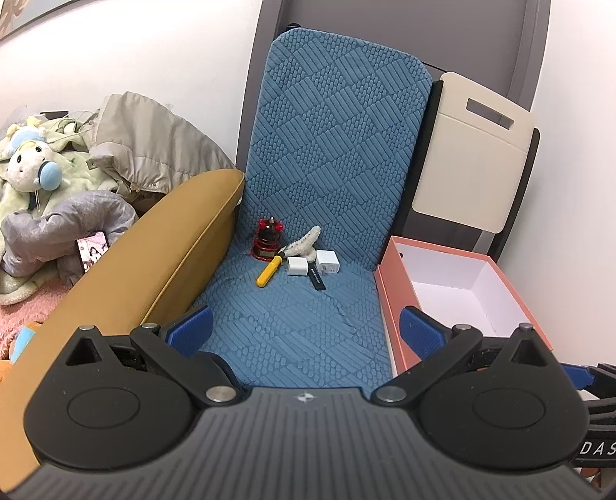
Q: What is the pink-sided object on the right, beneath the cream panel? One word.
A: Box
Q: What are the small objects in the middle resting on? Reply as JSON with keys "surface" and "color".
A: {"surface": "quilted fabric", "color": "blue"}
Q: Which of the point at <292, 327> and the red toy at <267, 242> is at the greater distance from the camera?
A: red toy
Q: Estimate how far from the lens the empty pink box at <454, 284> is. Give it in centimeters. Leave out the unit.
A: 70.1
Q: Depth to the black stick at <317, 276>, please. Give it in centimeters. Leave out the unit.
A: 63.3
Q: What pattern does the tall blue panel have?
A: Quilted, textured stitching
Q: Pick the nearer of the spot at <346, 278> and the mustard armrest cushion at <153, 277>.
A: mustard armrest cushion at <153, 277>
